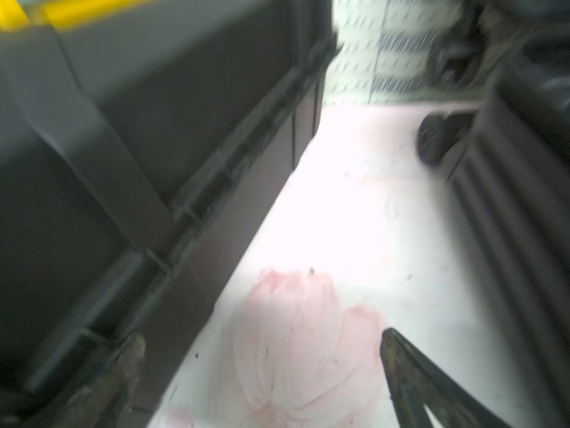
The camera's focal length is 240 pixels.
distance from camera to pixel (367, 226): 23.9 cm
distance from camera to pixel (13, 250): 6.3 cm
distance from camera to pixel (322, 333): 18.0 cm
distance from camera to pixel (530, 118): 14.4 cm
